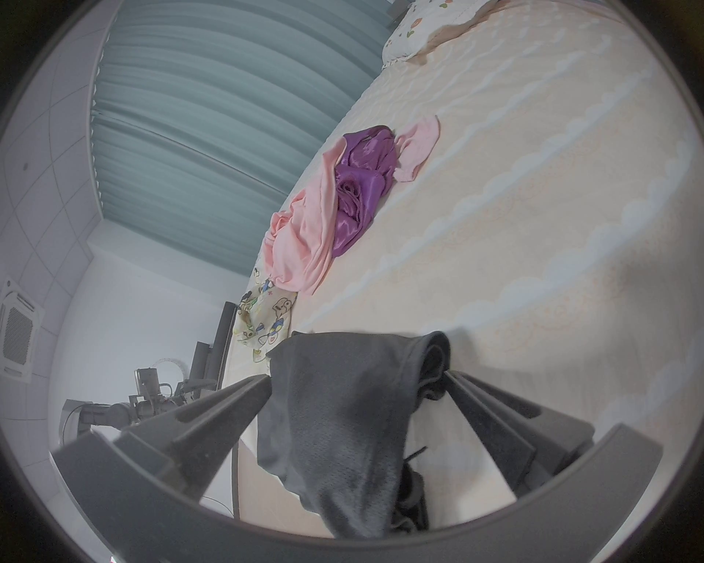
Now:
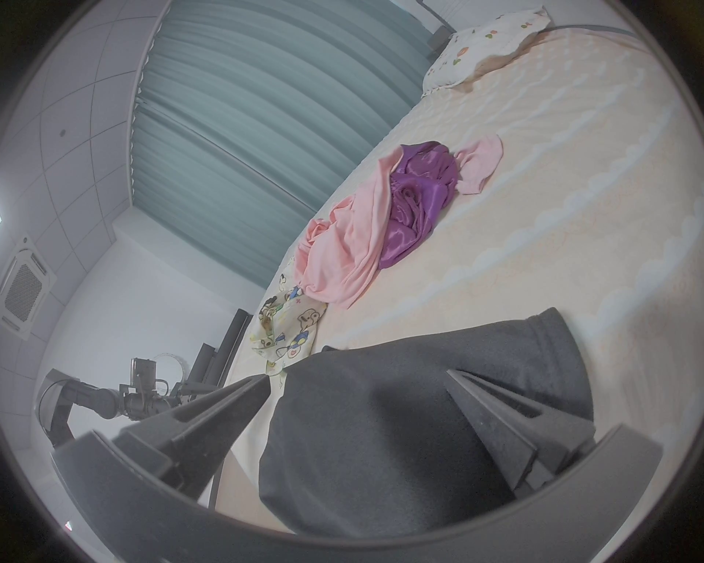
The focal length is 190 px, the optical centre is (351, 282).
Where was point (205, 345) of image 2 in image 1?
[199, 343]
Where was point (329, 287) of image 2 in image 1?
[294, 278]
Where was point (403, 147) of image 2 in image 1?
[346, 138]
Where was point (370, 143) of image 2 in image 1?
[334, 120]
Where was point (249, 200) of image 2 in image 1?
[220, 192]
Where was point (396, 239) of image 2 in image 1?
[343, 230]
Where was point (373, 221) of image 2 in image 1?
[322, 216]
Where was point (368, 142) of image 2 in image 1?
[333, 119]
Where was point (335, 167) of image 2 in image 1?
[302, 148]
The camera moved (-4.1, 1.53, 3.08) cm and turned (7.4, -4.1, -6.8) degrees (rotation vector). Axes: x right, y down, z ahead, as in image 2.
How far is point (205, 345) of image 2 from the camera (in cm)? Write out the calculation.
Same point in image 1: (199, 343)
Lens distortion: too large to triangulate
Depth by eye ≈ 189.9 cm
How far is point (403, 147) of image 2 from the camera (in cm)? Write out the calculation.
Same point in image 1: (346, 138)
Lens distortion: too large to triangulate
Depth by eye ≈ 23.9 cm
